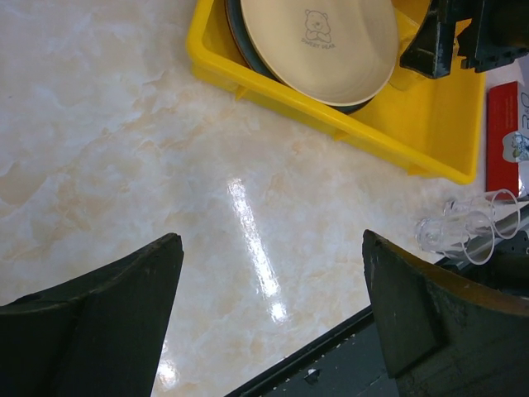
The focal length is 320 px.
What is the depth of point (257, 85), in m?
0.281
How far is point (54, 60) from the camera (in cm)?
26.8
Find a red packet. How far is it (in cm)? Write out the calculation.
Location: (507, 101)
Endpoints: (507, 83), (507, 188)
Apparent span = 188 - 83 = 105 px
True span ≈ 16.9 cm
Distance = focal length × true span / apparent span = 320 × 16.9 / 105 = 51.5 cm
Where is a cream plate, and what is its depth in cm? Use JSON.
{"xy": [331, 49], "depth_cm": 37.2}
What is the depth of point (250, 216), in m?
0.334
